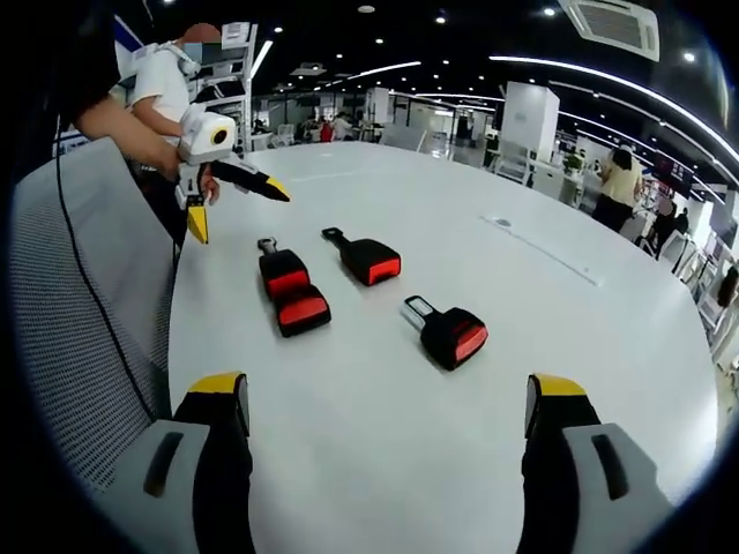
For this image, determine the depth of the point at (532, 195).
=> Close to 906 mm.
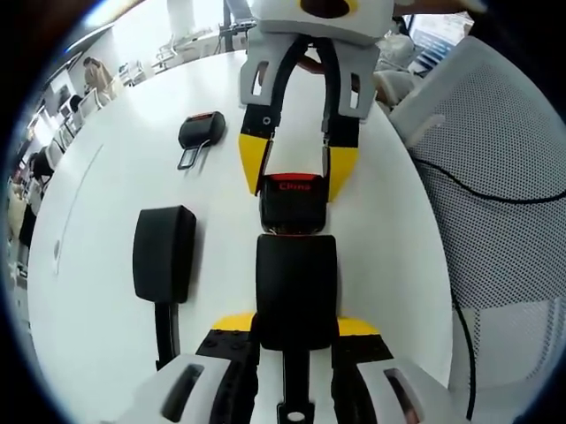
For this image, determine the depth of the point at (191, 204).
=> Close to 156 mm.
